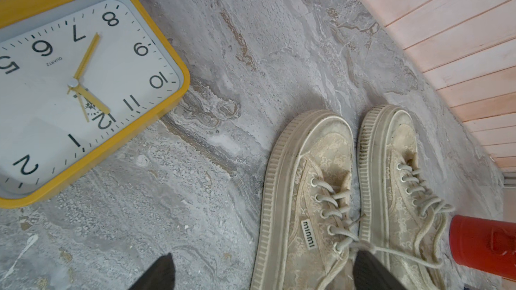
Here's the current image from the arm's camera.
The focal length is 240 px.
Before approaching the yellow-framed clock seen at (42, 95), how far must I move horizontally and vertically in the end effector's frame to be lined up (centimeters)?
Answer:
Left 14.9 centimeters, then up 3.5 centimeters.
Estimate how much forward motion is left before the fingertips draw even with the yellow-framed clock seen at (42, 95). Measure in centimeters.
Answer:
8.9 centimeters.
